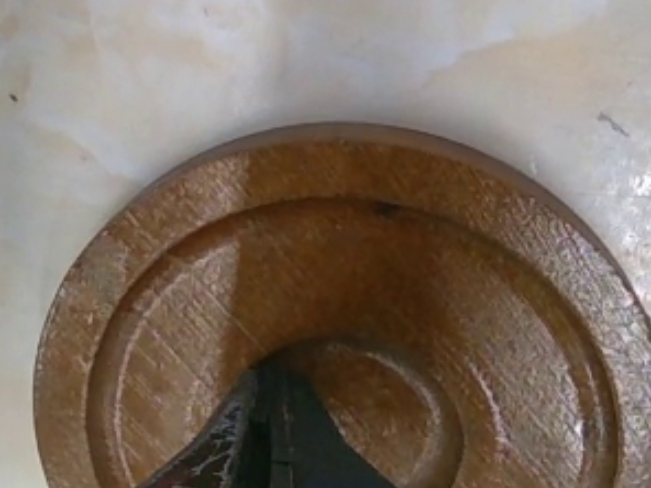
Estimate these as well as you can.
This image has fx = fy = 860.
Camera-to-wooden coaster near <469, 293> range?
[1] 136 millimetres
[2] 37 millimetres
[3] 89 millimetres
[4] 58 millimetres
[1]

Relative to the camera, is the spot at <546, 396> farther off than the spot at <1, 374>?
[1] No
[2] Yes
[1]

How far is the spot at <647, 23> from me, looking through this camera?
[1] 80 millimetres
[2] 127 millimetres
[2]

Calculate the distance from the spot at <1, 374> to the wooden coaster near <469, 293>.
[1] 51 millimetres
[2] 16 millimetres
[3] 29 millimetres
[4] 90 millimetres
[4]

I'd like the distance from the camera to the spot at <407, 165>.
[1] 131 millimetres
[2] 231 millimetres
[1]

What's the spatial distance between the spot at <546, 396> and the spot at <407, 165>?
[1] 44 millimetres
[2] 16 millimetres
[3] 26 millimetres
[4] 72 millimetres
[1]

